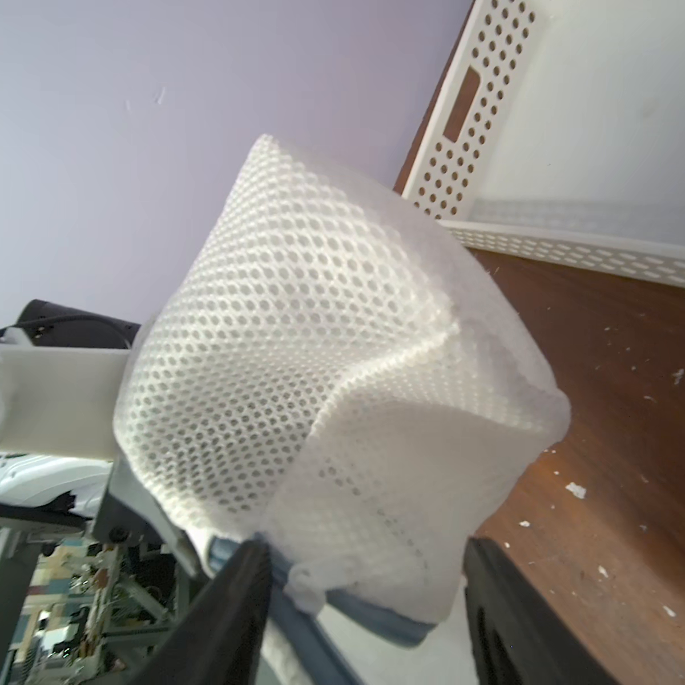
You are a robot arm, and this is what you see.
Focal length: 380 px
(1) up/down in my cam frame to face the white perforated plastic basket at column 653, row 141
Solution: Up.
(2) What lateral offset do the fingertips have to make up to be aligned with the white perforated plastic basket? (Unit: m)
Solution: 0.22 metres right.
(3) Would the white perforated plastic basket remain out ahead of the end effector after it moves 0.16 metres forward? Return a boolean.
Solution: True
